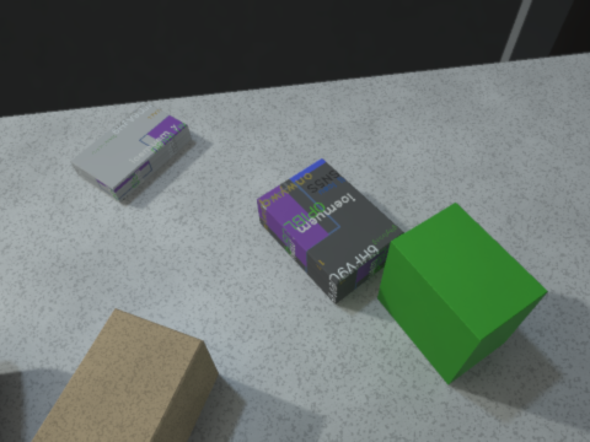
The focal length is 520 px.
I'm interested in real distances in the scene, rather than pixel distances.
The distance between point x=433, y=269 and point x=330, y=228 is 0.067 metres.
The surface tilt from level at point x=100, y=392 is 0°.
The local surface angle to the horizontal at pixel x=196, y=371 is 90°.
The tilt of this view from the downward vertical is 34°.
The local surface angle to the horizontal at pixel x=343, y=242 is 0°.
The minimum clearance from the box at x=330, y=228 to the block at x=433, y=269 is 0.011 metres.
